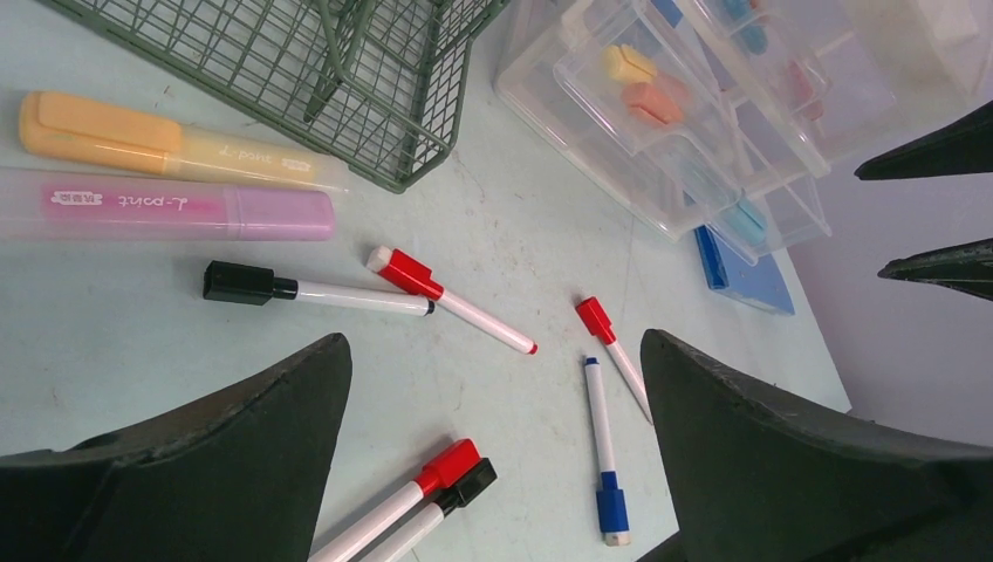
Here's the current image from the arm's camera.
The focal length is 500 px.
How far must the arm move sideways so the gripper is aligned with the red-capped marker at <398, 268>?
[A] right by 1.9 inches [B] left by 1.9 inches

[B]

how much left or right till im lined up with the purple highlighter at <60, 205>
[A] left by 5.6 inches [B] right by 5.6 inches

[A]

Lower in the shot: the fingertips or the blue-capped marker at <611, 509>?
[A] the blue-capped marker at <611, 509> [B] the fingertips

[A]

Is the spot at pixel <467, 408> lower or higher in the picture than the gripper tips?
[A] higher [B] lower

[B]

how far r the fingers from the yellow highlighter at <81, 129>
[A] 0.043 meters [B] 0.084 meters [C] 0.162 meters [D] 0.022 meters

[C]

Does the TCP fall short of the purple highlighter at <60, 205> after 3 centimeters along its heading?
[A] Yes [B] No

[A]

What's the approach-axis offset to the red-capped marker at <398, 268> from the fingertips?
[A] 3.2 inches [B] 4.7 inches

[A]

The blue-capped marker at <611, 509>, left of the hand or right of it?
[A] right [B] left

[A]

